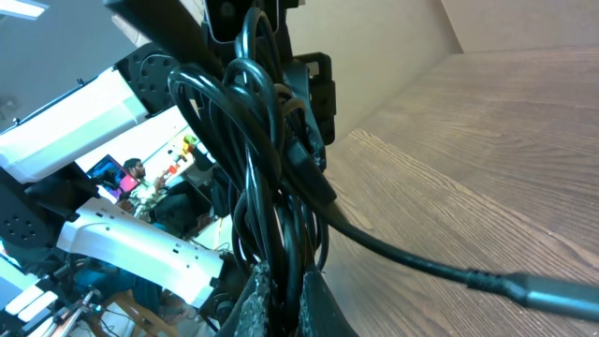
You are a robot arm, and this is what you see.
(1) Which one's further back, point [62, 170] or point [165, 209]? Reply in plain English.
Solution: Point [165, 209] is more distant.
(2) Which one's further back, point [134, 65] or point [227, 273]? Reply in plain English.
Solution: Point [227, 273] is more distant.
(3) Which one's further back, point [63, 46] or point [168, 287]? Reply in plain English.
Solution: Point [63, 46] is more distant.
